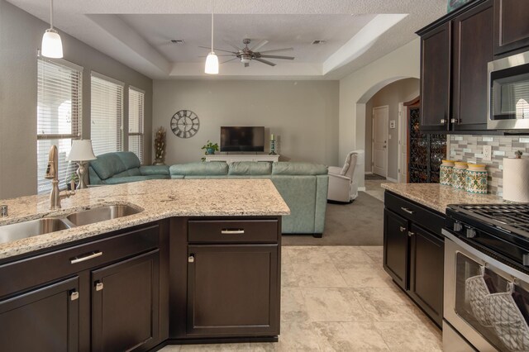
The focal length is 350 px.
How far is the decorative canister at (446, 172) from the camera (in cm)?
298.4
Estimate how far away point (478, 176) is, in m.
2.592
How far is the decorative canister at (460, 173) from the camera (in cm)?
278.1
